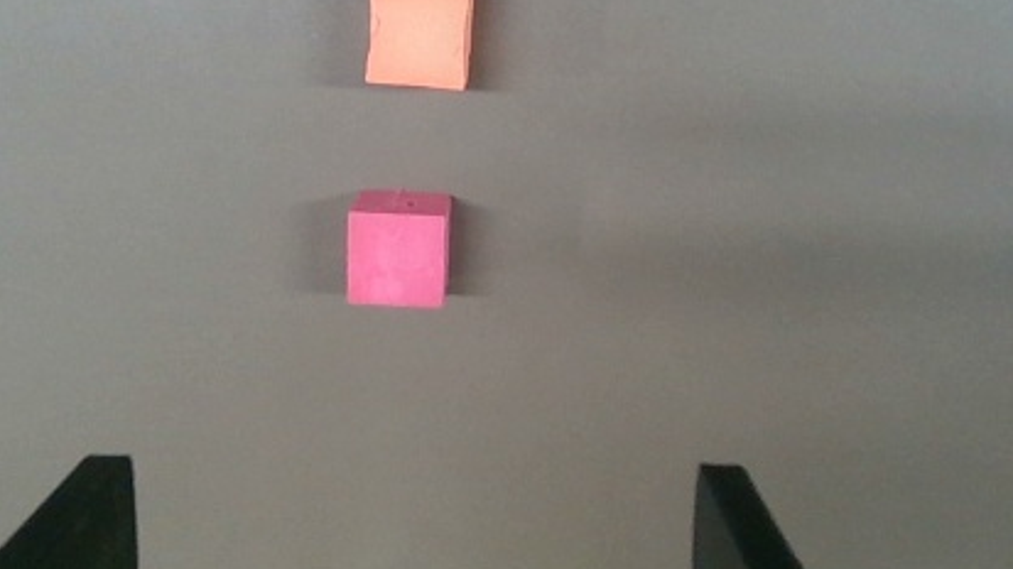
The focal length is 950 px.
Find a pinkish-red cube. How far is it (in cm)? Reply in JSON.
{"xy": [401, 231], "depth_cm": 58.1}
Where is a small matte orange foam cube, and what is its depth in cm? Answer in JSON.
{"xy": [423, 18], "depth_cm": 55.8}
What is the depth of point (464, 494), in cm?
67.3
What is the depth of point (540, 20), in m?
0.61
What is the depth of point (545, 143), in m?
0.63
